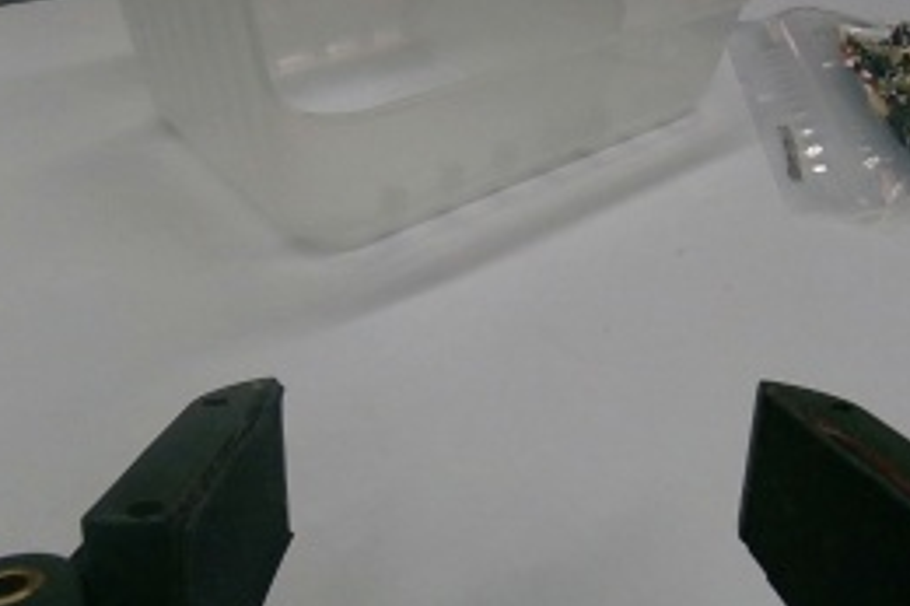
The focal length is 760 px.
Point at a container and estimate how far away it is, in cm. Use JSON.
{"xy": [561, 75], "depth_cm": 26.2}
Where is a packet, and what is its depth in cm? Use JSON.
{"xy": [904, 110], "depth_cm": 33.7}
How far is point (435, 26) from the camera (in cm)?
35.0
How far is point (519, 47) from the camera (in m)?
0.314
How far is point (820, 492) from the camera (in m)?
0.085
